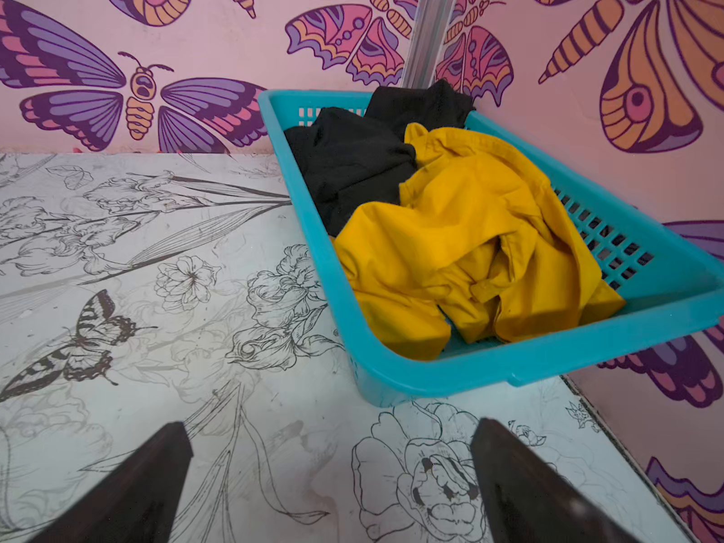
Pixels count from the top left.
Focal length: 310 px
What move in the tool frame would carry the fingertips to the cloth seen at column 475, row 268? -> right 11.6 centimeters, down 2.5 centimeters, forward 16.1 centimeters
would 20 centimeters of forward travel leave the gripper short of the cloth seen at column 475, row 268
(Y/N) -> N
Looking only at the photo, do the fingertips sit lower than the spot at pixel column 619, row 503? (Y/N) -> N
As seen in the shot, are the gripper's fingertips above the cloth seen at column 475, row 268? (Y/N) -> N
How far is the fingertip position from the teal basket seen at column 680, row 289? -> 26.4 centimeters
